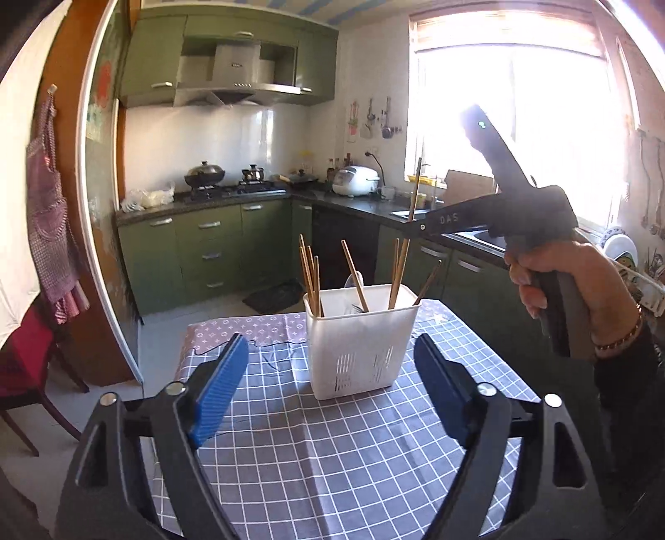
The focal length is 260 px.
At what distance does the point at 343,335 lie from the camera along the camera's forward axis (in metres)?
0.296

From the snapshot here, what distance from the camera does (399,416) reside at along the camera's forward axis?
1.057 feet

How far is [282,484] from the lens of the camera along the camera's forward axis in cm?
22.0

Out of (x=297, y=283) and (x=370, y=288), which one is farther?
(x=297, y=283)

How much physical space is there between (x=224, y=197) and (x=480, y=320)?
1672 millimetres

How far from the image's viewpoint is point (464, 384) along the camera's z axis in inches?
3.15

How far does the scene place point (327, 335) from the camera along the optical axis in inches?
11.42

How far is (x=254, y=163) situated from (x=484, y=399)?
2360 mm

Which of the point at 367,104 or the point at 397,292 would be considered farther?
the point at 367,104

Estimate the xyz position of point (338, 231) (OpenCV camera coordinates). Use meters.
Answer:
(0.051, -0.239, 1.496)

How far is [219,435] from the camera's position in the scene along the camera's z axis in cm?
27.3

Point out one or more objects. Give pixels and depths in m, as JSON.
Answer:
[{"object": "white slotted utensil holder", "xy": [360, 343], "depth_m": 0.310}, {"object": "checked tablecloth", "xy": [333, 449], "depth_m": 0.274}]

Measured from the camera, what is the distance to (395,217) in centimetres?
116.4

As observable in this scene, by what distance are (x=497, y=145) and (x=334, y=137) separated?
2162mm

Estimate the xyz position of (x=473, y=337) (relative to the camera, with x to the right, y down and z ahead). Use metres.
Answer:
(0.314, 0.144, 0.487)

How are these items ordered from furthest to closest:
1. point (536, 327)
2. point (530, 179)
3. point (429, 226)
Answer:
point (536, 327), point (429, 226), point (530, 179)

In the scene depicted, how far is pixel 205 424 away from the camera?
0.069 m

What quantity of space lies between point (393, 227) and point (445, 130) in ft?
3.059
